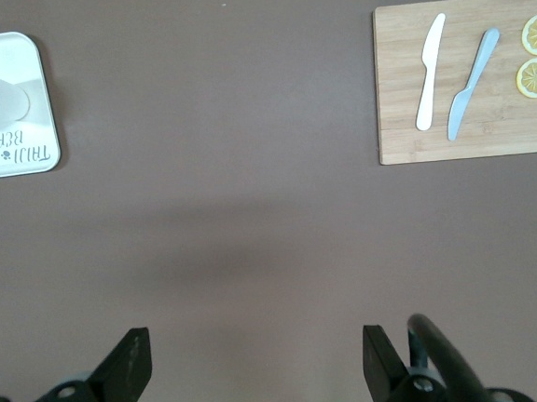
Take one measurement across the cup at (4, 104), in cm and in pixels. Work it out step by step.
Physical size: about 5.9 cm
Edges: (4, 81), (4, 121)
Size in pixels = 121 - 81 = 40 px
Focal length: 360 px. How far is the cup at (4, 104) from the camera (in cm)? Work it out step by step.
Distance = focal length * physical size / size in pixels = 360 * 5.9 / 40 = 53.1 cm
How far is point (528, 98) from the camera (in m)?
0.554
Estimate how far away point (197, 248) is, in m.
0.614
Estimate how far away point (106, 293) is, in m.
0.630
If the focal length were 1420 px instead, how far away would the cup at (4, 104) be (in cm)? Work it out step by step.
Distance = focal length * physical size / size in pixels = 1420 * 5.9 / 40 = 209.4 cm
